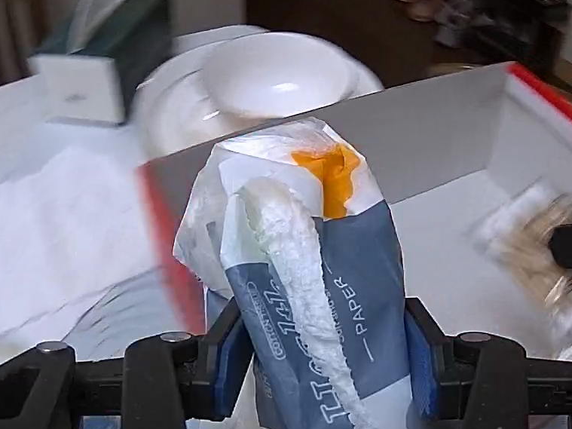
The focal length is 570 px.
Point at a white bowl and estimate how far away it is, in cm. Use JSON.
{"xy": [261, 75], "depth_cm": 43.9}
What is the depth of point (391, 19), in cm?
234.7
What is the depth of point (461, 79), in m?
0.385
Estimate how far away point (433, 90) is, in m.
0.378
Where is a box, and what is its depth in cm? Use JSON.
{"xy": [86, 86], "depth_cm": 47.0}
